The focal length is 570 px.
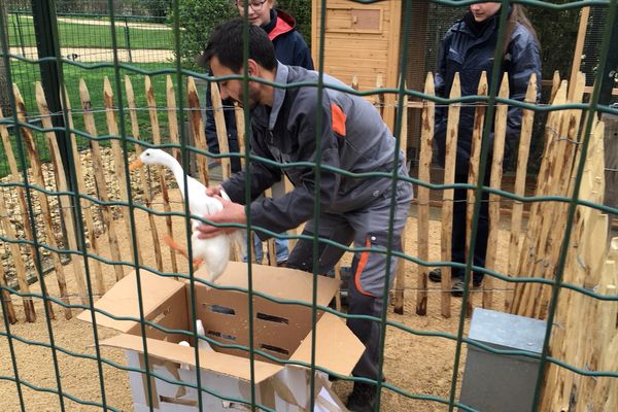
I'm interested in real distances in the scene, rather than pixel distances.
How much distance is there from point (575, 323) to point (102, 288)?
2869mm

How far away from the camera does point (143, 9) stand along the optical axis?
8039 millimetres

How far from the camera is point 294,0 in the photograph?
22.4 ft

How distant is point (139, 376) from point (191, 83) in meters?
1.82

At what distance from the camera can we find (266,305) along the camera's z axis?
267cm

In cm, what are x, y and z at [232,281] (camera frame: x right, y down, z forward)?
(-36, 36, 271)

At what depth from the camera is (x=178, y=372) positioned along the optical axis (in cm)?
225

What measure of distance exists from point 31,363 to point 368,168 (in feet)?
7.38

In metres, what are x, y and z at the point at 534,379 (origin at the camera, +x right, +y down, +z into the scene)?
(0.93, 0.72, 2.37)

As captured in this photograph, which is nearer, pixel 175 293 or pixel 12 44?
pixel 175 293

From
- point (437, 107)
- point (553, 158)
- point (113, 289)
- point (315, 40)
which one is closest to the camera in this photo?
point (113, 289)

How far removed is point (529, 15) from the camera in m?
5.59

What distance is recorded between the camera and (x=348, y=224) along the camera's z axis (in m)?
2.77

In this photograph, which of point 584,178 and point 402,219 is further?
point 402,219

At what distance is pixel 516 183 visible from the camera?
3.34 metres

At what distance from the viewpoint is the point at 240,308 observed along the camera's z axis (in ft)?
9.05

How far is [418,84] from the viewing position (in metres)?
5.83

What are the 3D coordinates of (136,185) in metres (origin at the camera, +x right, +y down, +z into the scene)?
(-1.81, -0.21, 6.00)

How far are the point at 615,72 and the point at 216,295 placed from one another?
3.32m

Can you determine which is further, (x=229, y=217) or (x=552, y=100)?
(x=552, y=100)

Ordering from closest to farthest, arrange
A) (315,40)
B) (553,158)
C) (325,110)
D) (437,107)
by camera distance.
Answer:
(325,110) < (553,158) < (437,107) < (315,40)

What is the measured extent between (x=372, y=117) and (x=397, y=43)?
331cm

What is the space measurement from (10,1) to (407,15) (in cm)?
572
